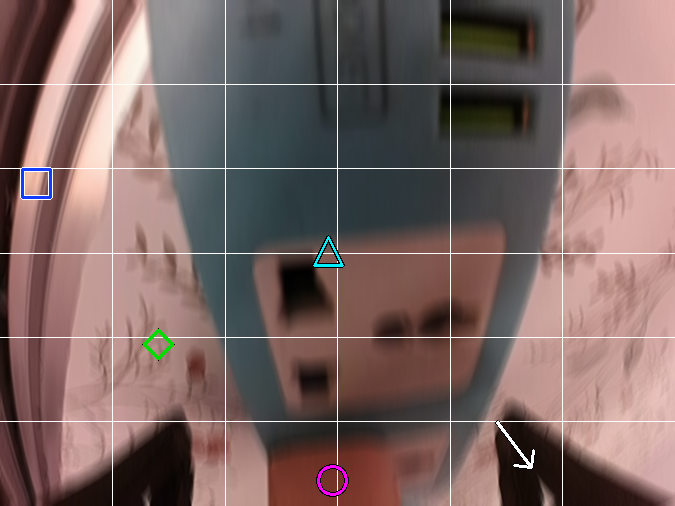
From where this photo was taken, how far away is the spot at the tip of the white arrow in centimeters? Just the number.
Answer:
7.0
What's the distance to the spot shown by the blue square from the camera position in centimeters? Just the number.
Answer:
6.9
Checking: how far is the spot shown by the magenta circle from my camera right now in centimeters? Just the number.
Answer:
6.3
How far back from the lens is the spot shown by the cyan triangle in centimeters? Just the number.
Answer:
4.6
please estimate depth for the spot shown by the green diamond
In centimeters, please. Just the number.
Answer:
8.7
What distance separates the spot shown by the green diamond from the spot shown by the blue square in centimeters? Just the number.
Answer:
5.5
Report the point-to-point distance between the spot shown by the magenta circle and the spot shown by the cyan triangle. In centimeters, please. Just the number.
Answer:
4.9
